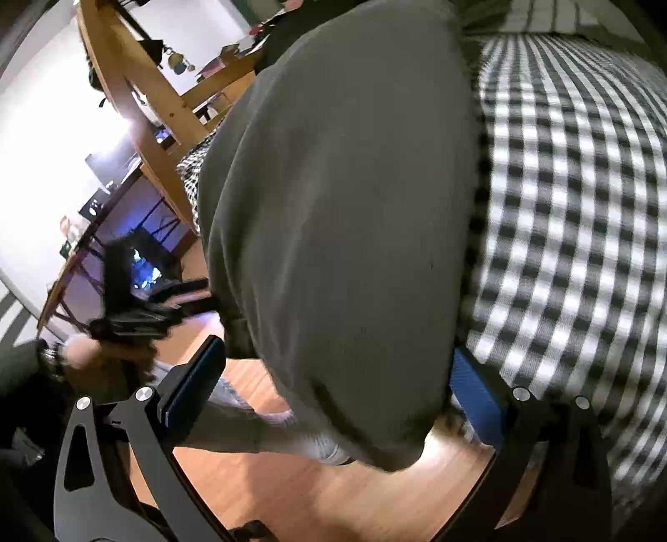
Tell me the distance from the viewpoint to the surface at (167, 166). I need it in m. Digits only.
0.396
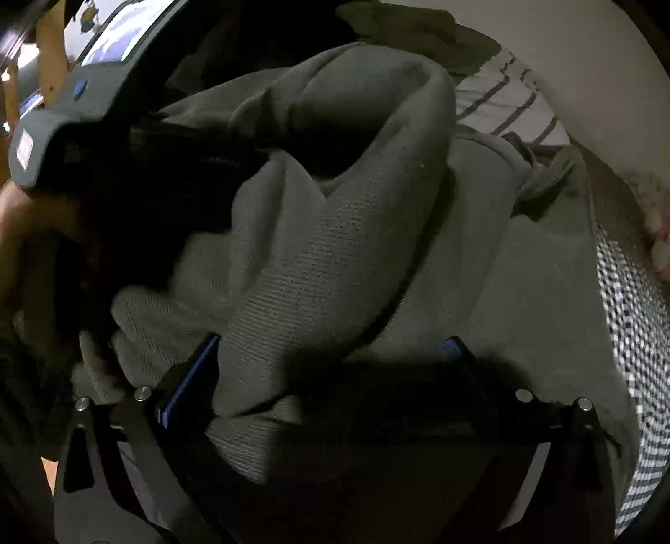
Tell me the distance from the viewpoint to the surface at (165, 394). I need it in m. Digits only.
0.067
